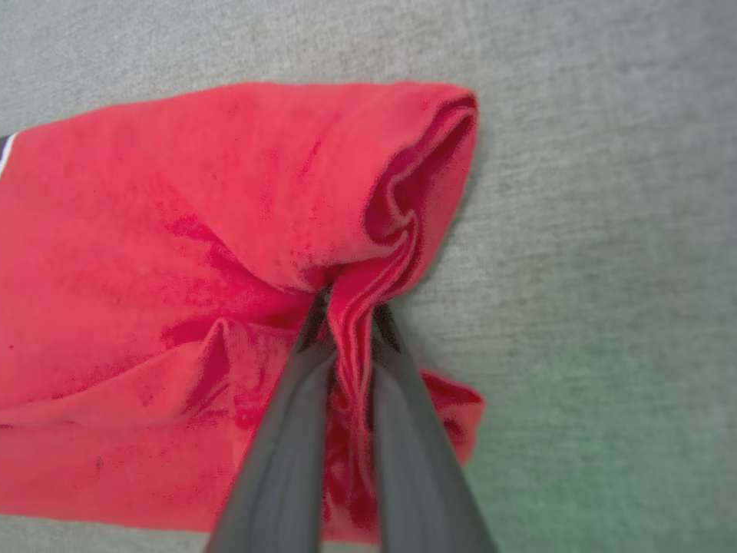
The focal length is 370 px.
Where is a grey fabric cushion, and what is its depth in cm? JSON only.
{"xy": [623, 300], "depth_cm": 7.7}
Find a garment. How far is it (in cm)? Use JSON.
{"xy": [97, 258], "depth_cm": 11.2}
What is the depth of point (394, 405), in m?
0.066
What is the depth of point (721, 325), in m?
0.072
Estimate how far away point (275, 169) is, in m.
0.085
